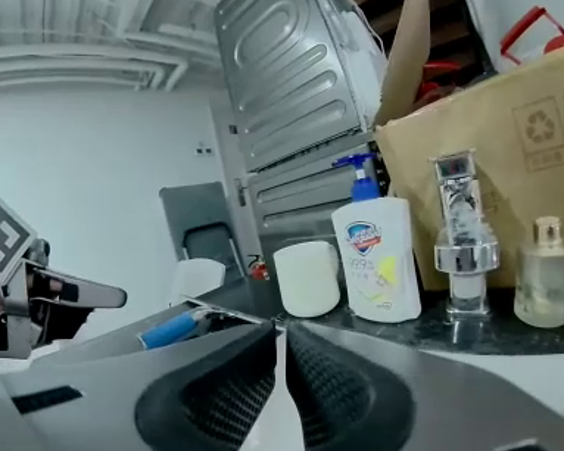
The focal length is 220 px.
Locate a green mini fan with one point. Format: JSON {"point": null}
I want to know how far pixel column 90, row 192 is from the blue handle @ column 167, row 332. (Unit: centimeters) Roughly is fine. Format: JSON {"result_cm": 195}
